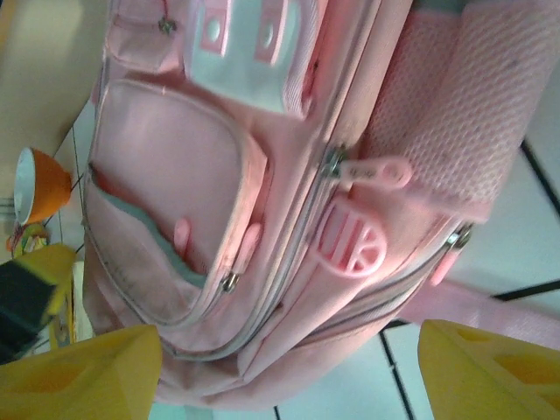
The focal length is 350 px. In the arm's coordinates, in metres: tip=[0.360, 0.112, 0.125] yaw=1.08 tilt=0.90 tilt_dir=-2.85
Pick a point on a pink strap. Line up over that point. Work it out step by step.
Pink strap: pixel (453, 302)
Going straight down, the gripper lands at: (431, 300)
Gap right in the image ≈ 0.010 m
Gap up in the image ≈ 0.000 m
Image right, in the arm's axes = (cos(yaw), sin(yaw)) = (cos(1.08), sin(1.08)) = (0.471, 0.882)
Image up, in the arm's axes = (-sin(yaw), cos(yaw)) = (-0.882, 0.471)
Move = gap right × image right + gap up × image up = 0.010 × (0.471, 0.882) + 0.000 × (-0.882, 0.471) = (0.005, 0.009) m
Target = tip + move = (0.360, 0.112) + (0.005, 0.009) = (0.365, 0.121) m
Length of the move = √(0.005² + 0.009²) = 0.010 m
Lined up to begin with (within 0.02 m)? 0.010 < 0.02, so yes
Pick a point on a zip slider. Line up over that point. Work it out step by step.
Zip slider: pixel (389, 172)
Going straight down, the gripper lands at: (431, 300)
Gap right in the image ≈ 0.002 m
Gap up in the image ≈ 0.058 m
Image right, in the arm's axes = (cos(yaw), sin(yaw)) = (cos(1.08), sin(1.08)) = (0.471, 0.882)
Image up, in the arm's axes = (-sin(yaw), cos(yaw)) = (-0.882, 0.471)
Move = gap right × image right + gap up × image up = 0.002 × (0.471, 0.882) + 0.058 × (-0.882, 0.471) = (-0.050, 0.029) m
Target = tip + move = (0.360, 0.112) + (-0.050, 0.029) = (0.310, 0.141) m
Length of the move = √((-0.050)² + 0.029²) = 0.058 m
Lined up to begin with (within 0.02 m)? 0.058 ≥ 0.02, so no
